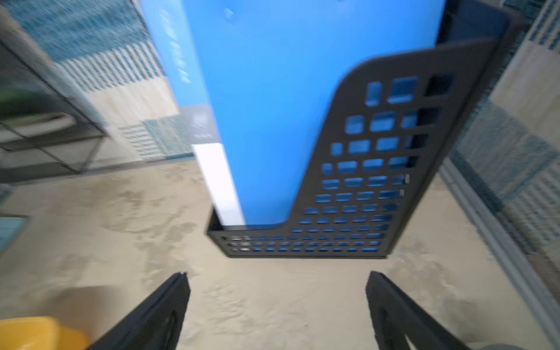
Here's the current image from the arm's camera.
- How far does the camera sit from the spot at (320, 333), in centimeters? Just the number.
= 25.9
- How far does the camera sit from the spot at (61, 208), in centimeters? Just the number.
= 50.5
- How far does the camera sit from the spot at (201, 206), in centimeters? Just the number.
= 42.9
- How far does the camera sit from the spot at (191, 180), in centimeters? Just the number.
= 48.9
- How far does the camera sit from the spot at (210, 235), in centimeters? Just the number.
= 28.8
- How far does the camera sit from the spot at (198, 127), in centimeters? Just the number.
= 21.2
